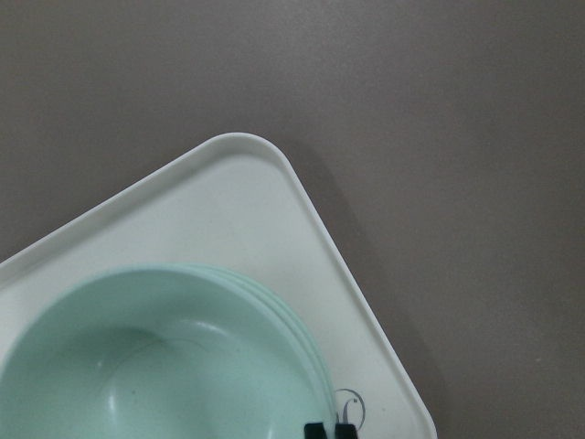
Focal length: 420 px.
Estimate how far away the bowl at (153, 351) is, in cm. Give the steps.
Physical size ≈ 14.8 cm
Edges: (11, 352), (318, 352)
Size in pixels = 318 − 11 = 307 px
Distance from the camera = focal length × physical size / size in pixels = 420 × 14.8 / 307 = 20.2 cm
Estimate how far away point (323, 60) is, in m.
0.243
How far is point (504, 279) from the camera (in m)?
0.229
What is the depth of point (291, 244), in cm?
24.0
